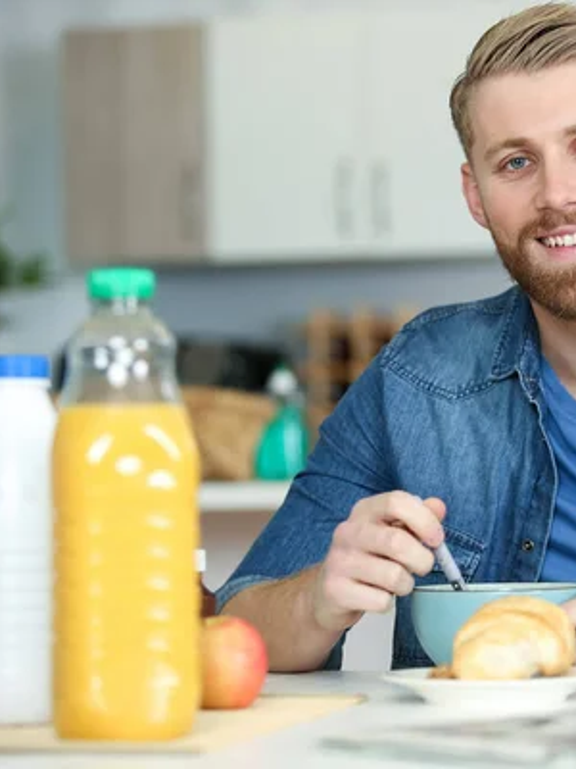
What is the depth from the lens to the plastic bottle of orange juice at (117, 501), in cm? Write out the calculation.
Opposite edges: (123, 266), (129, 739)
True size parallel to the image plane ≈ 24.5 cm
Size in the image = √((129 − 123)² + (739 − 266)²) = 473 px
Focal length ≈ 2260 px
Depth = focal length × true size / size in the image = 2260 × 24.5 / 473 = 117.1 cm
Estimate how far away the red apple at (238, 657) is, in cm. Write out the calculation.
Opposite edges: (234, 617), (234, 709)
True size parallel to the image plane ≈ 5.4 cm
Size in the image = 709 − 617 = 92 px
Depth = focal length × true size / size in the image = 2260 × 5.4 / 92 = 132.7 cm
